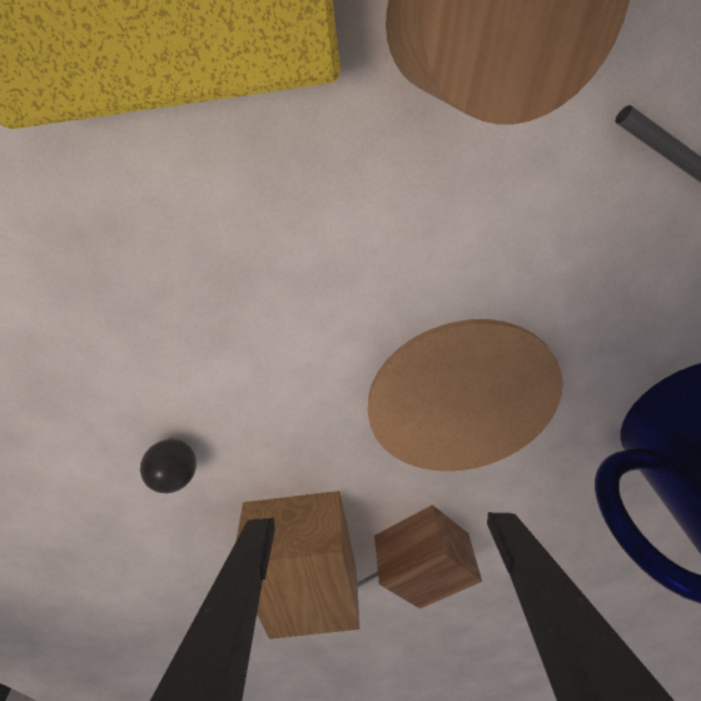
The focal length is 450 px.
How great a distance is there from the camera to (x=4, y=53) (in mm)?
113

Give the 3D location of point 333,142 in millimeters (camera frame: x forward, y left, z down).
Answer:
(153, 6, -70)

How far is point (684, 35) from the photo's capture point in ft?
0.459

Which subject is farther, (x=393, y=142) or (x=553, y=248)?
(x=553, y=248)

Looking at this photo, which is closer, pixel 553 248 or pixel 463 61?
pixel 463 61

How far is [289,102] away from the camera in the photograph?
14.5 cm

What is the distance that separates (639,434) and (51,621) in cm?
40.2

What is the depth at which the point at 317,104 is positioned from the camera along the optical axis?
0.146m

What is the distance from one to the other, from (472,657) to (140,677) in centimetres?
28.6

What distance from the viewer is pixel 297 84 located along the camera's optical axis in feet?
0.396

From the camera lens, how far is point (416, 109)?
5.83 inches

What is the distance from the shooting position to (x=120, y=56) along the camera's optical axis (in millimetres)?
114

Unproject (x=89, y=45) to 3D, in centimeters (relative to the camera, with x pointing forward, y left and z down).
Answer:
(11.3, 6.5, -7.6)

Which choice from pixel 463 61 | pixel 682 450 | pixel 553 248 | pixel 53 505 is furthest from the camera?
pixel 53 505

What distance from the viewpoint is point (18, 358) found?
0.196 meters

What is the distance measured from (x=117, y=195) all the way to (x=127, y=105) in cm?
4.6

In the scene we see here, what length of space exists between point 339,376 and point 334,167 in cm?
9.2
